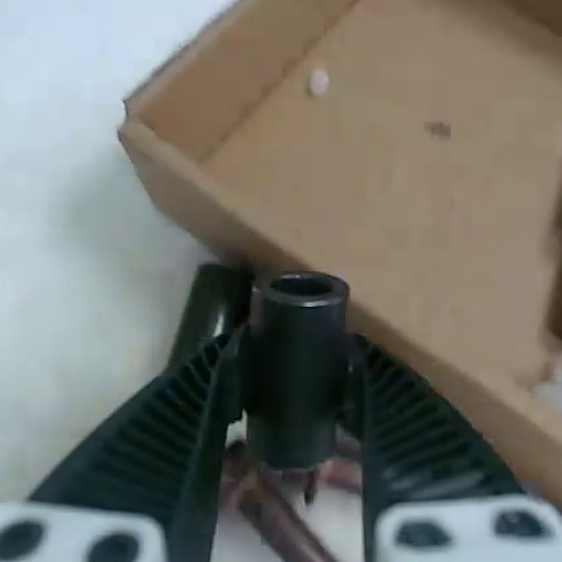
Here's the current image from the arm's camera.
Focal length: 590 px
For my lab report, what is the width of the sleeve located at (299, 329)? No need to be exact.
2cm
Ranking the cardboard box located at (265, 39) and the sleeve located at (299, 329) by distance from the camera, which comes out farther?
The cardboard box
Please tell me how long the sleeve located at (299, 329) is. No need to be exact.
4cm
